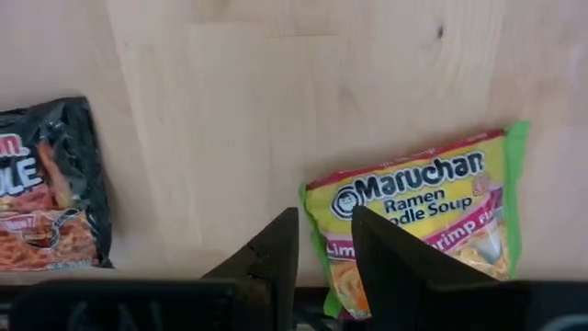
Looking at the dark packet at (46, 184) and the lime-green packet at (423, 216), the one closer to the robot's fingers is the lime-green packet.
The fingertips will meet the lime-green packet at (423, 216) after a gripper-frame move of 6.9 cm to the right, 3.9 cm down and 6.7 cm forward.
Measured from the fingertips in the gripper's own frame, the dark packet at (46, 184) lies 17.5 cm to the left, 2.3 cm down and 8.1 cm forward.
